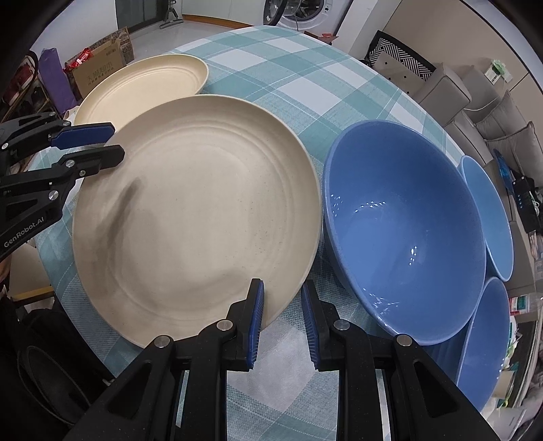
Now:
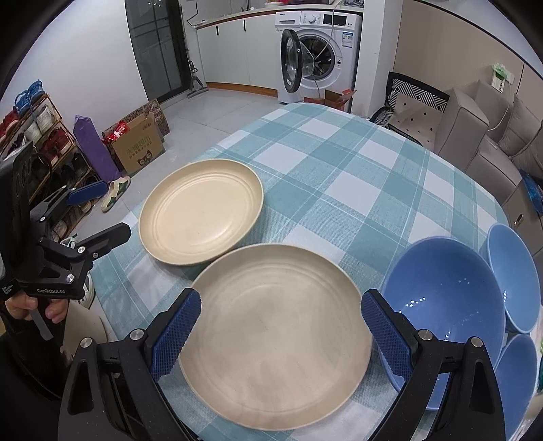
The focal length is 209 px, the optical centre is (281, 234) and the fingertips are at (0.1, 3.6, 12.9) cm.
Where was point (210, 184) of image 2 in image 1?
[157, 77]
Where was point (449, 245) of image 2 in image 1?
[411, 137]
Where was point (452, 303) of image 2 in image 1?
[418, 217]
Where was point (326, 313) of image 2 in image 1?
[260, 185]
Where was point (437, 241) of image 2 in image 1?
[396, 127]
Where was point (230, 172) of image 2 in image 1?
[180, 65]
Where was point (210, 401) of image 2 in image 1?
[90, 288]
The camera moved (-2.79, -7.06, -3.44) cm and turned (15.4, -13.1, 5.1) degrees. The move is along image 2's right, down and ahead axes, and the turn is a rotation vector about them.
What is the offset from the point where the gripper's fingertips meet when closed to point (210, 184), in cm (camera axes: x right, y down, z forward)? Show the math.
Match in image 1: (157, 77)
Lens distortion: too large to triangulate
Depth by eye ~ 32.7 cm
Right of the camera ~ -11.8 cm
Down from the camera ~ -8.3 cm
From the fingertips = (right, down, depth) - fingertips = (-11.8, -8.3, 32.7) - (0.1, 3.6, 12.9) = (-11.9, -11.9, 19.8) cm
Is that point where the fingertips would close? no
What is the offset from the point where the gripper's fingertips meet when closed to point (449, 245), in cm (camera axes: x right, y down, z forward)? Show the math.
Match in image 1: (411, 137)
Lens distortion: too large to triangulate
Depth by eye ~ 16.6 cm
Right of the camera ~ 17.7 cm
Down from the camera ~ 1.1 cm
From the fingertips = (right, down, depth) - fingertips = (17.7, 1.1, 16.6) - (0.1, 3.6, 12.9) = (17.6, -2.5, 3.7) cm
Is that point where the fingertips would close? no
